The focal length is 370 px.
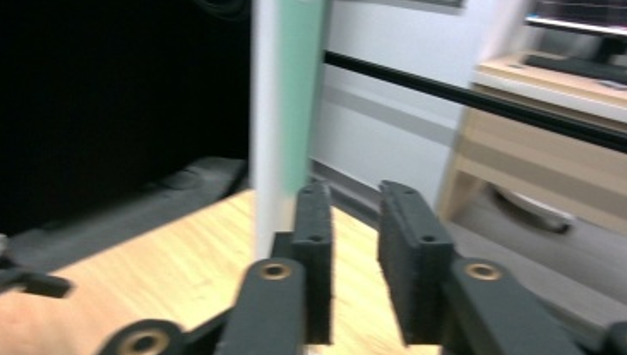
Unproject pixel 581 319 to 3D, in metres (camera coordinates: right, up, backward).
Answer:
(0.917, -0.486, -1.224)

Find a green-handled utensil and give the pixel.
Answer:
(304, 78)

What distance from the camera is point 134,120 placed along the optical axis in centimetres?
145.7

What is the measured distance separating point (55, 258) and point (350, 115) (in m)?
1.295

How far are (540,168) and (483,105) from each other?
16.75 inches

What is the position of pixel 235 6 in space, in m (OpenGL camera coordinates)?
(-0.324, 0.714, -1.576)

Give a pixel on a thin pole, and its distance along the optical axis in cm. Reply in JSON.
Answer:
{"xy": [266, 112], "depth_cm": 16.6}

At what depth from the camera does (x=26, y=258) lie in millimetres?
1289

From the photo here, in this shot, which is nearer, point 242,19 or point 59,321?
point 59,321

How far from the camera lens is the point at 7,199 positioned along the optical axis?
4.061 ft

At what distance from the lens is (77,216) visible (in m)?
1.446

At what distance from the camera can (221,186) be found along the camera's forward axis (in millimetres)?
1813

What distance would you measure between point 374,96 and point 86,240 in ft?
4.202

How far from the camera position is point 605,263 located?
4.929 feet

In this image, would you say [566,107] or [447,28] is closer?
[566,107]

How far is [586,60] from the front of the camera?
1.401m

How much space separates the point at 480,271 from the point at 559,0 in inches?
65.67

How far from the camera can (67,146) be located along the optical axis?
1.308m

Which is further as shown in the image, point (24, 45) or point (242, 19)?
point (242, 19)
